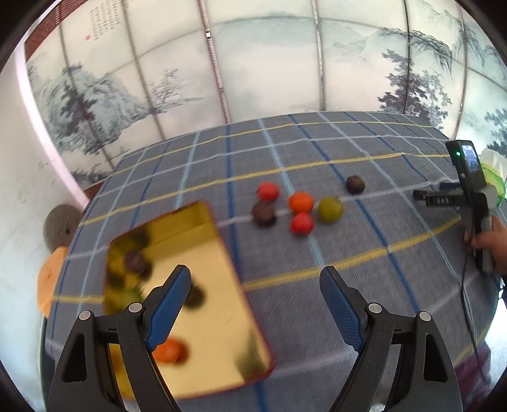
Toward the red tomato located at column 268, row 192, how far does the orange located at column 301, row 202 need to go in each camera direction: left/right, up/down, forward/back?
A) right: 4.6 centimetres, up: 1.7 centimetres, forward: 3.2 centimetres
B) left: 4.6 centimetres, up: 1.7 centimetres, forward: 3.2 centimetres
=> B
Considering only width, is the dark fruit located at column 263, row 210 too wide to pass between fingers opened to 6 centimetres?
A) No
B) Yes
=> A
